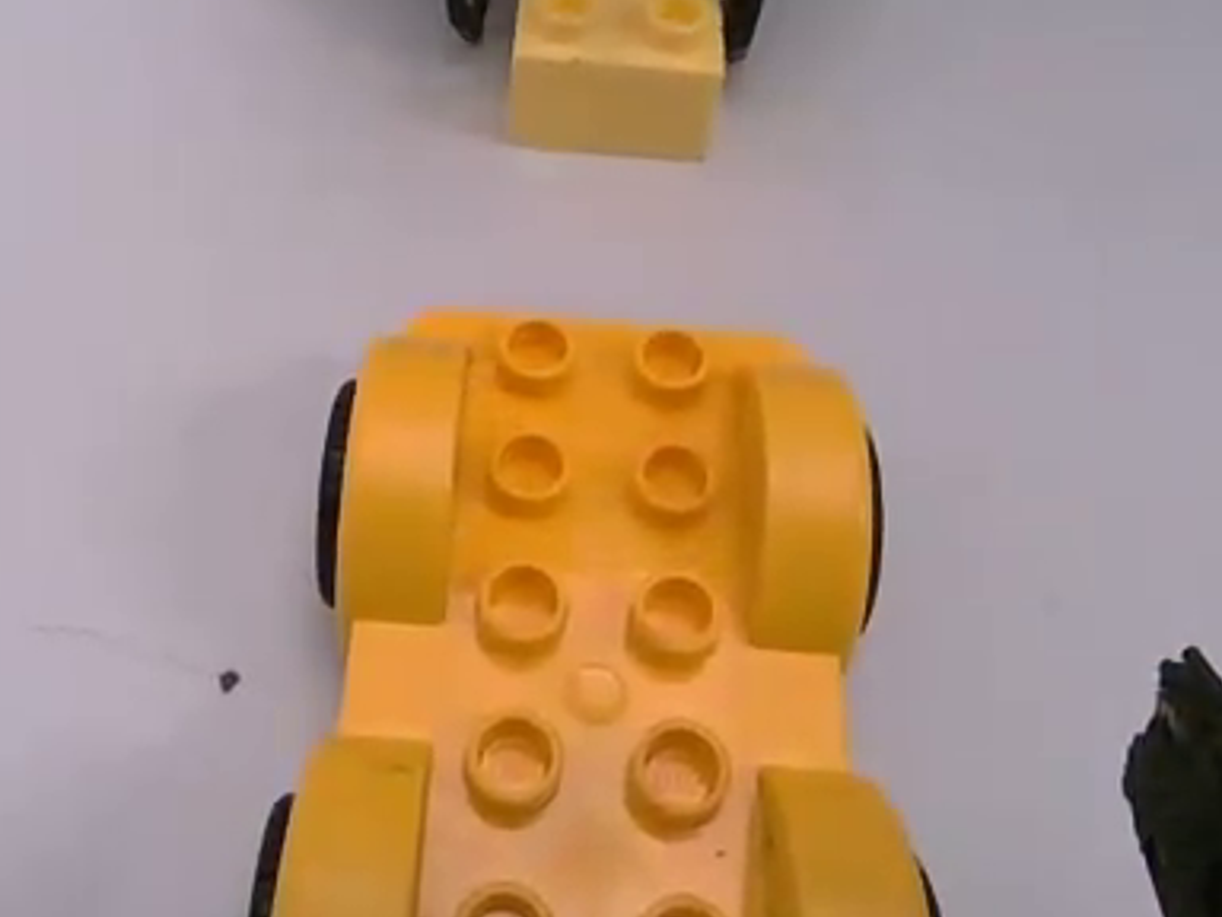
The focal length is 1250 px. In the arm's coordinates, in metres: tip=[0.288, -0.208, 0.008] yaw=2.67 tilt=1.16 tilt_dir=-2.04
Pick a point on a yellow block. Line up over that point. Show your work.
Yellow block: at (622, 23)
Going straight down, the gripper lands at: (519, 861)
Offset right in the image ≈ 0.017 m
Offset up in the image ≈ 0.125 m
Image right, in the arm's axes = (cos(yaw), sin(yaw)) = (cos(2.67), sin(2.67)) = (-0.891, 0.454)
Image up, in the arm's axes = (-sin(yaw), cos(yaw)) = (-0.454, -0.891)
Move = offset right × image right + offset up × image up = 0.017 × (-0.891, 0.454) + 0.125 × (-0.454, -0.891) = (-0.072, -0.104) m
Goal = tip + move = (0.288, -0.208) + (-0.072, -0.104) = (0.216, -0.312) m
Distance to move = √((-0.072)² + (-0.104)²) = 0.126 m
Lined up before the move (within 0.02 m)? 0.126 ≥ 0.02, so no
